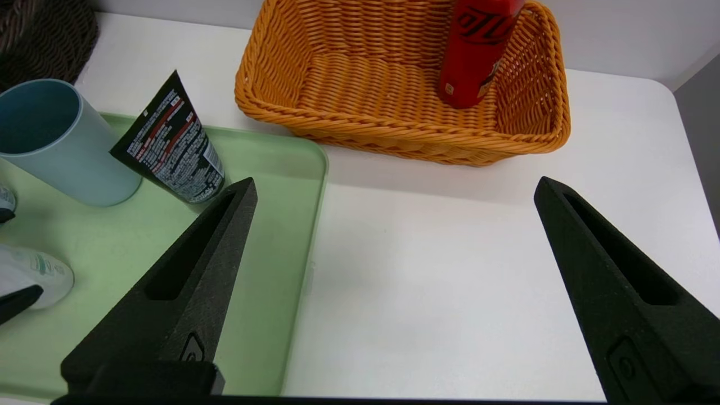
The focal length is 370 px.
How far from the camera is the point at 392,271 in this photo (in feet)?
1.12

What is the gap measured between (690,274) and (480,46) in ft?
0.99

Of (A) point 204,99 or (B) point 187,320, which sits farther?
(A) point 204,99

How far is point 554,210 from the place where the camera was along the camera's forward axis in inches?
4.18

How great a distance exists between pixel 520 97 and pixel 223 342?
371 millimetres

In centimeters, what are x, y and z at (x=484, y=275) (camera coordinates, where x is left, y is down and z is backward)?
(-11.4, 6.7, -34.4)

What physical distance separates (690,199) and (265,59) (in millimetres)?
468

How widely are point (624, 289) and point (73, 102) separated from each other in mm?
387

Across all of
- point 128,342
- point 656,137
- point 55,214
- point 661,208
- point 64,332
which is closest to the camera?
point 128,342

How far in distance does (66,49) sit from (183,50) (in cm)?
11.7

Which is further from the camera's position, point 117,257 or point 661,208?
point 661,208

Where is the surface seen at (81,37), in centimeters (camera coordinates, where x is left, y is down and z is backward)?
(33.3, -19.7, -42.7)

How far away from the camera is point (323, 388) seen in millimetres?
298

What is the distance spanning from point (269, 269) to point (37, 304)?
0.19 metres

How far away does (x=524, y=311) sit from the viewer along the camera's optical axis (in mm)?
331

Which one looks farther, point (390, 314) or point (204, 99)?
point (204, 99)

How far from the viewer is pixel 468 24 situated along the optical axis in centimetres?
31.4

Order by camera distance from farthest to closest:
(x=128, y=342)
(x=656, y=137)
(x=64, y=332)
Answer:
(x=656, y=137)
(x=64, y=332)
(x=128, y=342)

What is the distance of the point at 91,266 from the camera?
1.088 feet

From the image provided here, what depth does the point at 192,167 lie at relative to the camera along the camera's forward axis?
0.992 feet

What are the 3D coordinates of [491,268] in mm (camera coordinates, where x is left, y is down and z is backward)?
(-123, 61, -348)

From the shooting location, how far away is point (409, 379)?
30.3 centimetres

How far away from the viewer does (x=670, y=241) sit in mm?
368
